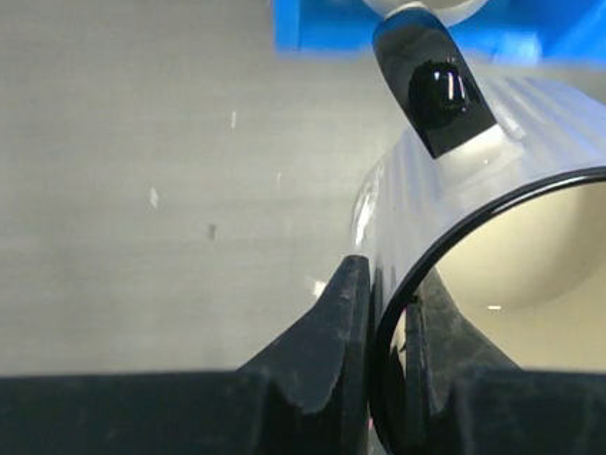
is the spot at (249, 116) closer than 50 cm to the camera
yes

